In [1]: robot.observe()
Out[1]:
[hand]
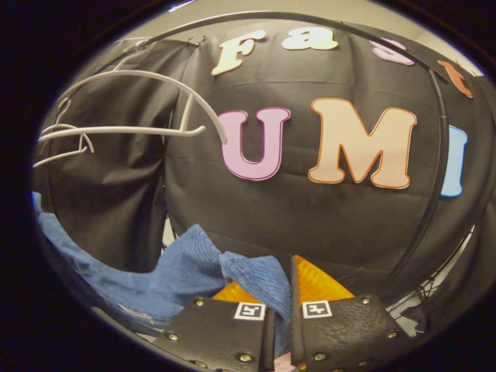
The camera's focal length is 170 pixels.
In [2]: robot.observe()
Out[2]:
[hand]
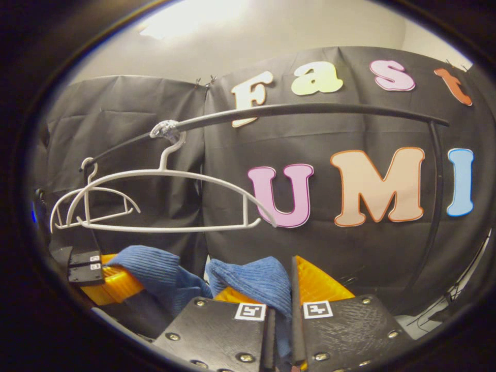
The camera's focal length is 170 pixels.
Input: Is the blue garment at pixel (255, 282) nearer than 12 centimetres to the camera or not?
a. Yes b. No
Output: a
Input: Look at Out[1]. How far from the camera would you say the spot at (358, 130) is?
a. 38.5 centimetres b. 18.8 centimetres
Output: a
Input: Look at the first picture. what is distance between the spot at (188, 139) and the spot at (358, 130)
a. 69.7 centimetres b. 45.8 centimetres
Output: a
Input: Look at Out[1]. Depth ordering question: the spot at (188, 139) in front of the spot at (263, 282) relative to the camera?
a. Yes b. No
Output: b
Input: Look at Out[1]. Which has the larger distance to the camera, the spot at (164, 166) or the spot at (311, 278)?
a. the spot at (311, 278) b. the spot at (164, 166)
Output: b
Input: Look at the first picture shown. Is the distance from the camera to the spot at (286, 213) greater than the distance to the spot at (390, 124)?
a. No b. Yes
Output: b
